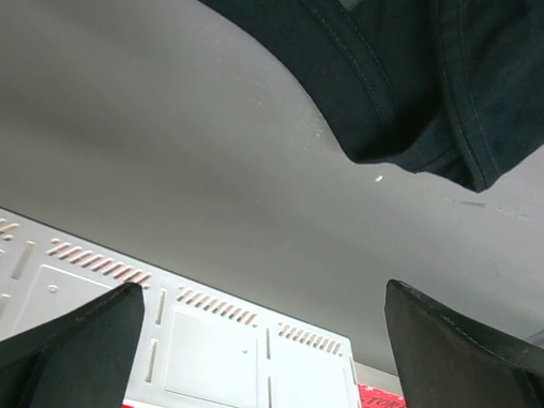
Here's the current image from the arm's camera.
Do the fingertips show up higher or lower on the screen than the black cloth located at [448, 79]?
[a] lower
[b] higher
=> a
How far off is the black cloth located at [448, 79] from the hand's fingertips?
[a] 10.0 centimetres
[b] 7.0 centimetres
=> a
